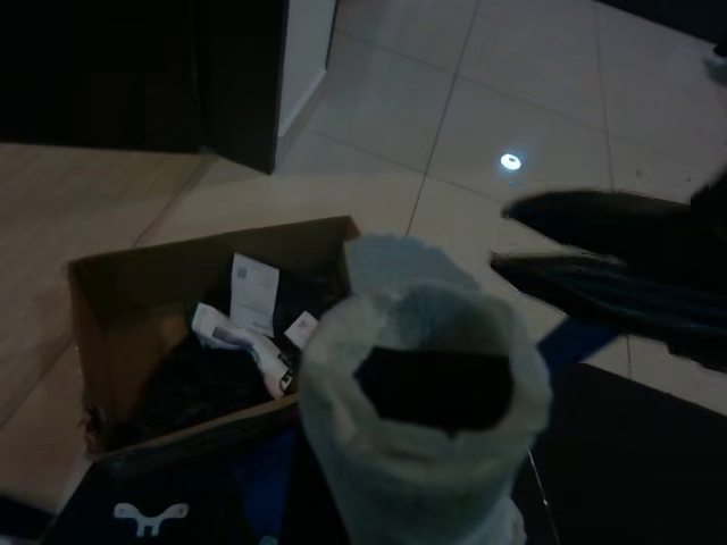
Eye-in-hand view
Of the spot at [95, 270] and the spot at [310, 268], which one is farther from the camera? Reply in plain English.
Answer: For the spot at [310, 268] versus the spot at [95, 270], the deeper object is the spot at [310, 268].
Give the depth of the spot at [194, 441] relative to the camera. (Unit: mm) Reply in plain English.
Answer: The distance from the camera to the spot at [194, 441] comes out to 546 millimetres.
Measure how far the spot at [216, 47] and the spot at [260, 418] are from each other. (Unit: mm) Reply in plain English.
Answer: Between the spot at [216, 47] and the spot at [260, 418], the distance is 627 millimetres.
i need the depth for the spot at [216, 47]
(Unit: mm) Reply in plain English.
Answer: From the viewpoint of this photo, the spot at [216, 47] is 783 millimetres away.
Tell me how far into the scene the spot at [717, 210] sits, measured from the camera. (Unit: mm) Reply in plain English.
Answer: From the look of it, the spot at [717, 210] is 193 millimetres from the camera.
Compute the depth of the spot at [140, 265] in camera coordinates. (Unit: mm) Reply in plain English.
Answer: The spot at [140, 265] is at a depth of 645 millimetres.
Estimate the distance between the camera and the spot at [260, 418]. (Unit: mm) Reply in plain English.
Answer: The spot at [260, 418] has a depth from the camera of 565 millimetres.
